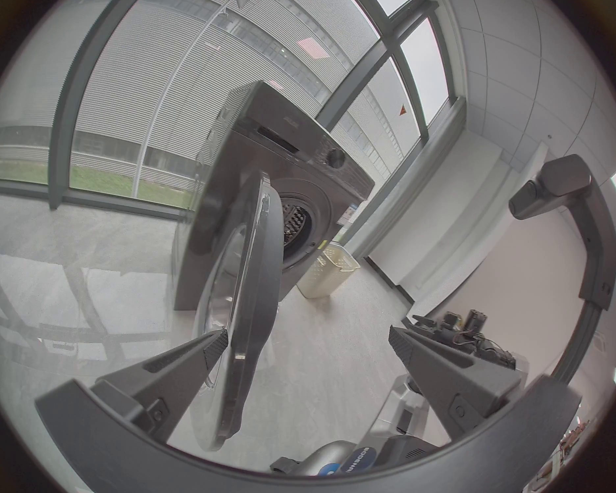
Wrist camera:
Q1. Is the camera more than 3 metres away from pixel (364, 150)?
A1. No

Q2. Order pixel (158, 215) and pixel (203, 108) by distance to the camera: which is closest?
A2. Pixel (203, 108)

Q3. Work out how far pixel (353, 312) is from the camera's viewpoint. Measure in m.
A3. 1.39 metres

